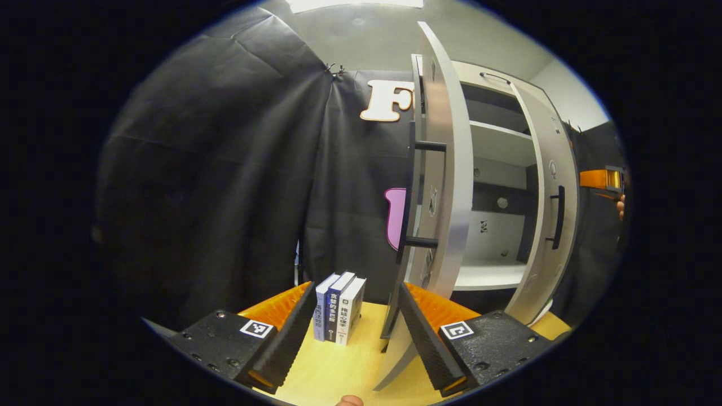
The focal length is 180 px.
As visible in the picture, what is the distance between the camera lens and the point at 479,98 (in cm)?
38.0

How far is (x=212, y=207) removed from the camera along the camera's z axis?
31.1 cm

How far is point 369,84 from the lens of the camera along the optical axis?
70.2 cm

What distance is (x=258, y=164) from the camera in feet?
1.409

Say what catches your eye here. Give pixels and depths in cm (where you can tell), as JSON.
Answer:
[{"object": "wooden table", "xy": [338, 372]}, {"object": "cabinet", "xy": [496, 192], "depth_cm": 52.3}, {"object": "books", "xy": [332, 310], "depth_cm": 40.8}]

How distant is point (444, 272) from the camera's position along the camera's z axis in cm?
10.8

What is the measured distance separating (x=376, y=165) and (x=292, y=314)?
675 mm

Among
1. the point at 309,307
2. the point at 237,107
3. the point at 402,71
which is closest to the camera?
the point at 309,307

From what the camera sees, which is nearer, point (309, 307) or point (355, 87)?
point (309, 307)

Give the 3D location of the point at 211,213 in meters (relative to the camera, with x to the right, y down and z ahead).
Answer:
(-0.340, 0.020, 0.310)

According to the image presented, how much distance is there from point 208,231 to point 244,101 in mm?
383

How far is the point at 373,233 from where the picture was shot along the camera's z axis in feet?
2.307

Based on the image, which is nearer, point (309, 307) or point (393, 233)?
point (309, 307)

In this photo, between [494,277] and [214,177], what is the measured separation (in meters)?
0.760

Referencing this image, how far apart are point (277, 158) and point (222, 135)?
213 mm

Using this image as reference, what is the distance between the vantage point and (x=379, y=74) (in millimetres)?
696

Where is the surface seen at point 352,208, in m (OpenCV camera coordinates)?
(-0.028, 0.012, 0.725)

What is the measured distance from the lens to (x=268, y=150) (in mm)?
459
